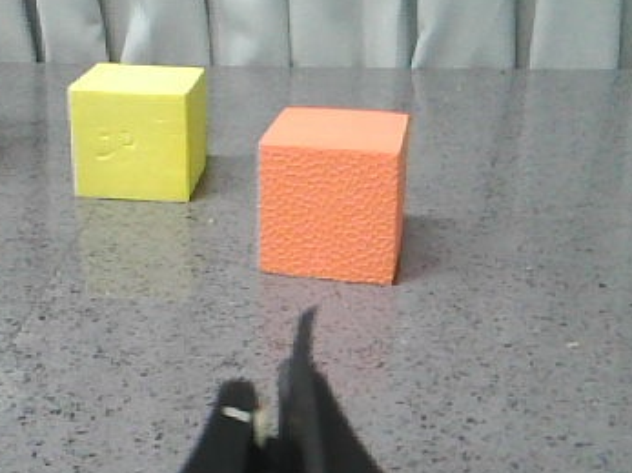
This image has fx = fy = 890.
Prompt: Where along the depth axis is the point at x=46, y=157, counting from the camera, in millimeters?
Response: 531 millimeters

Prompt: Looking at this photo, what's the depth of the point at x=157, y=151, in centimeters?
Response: 46.1 centimeters

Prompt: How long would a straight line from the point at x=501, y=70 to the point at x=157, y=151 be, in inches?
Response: 15.6 inches

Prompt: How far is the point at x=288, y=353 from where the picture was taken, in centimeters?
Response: 33.4 centimeters

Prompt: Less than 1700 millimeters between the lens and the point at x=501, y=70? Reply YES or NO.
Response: YES

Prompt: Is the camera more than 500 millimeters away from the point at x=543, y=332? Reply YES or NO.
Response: NO

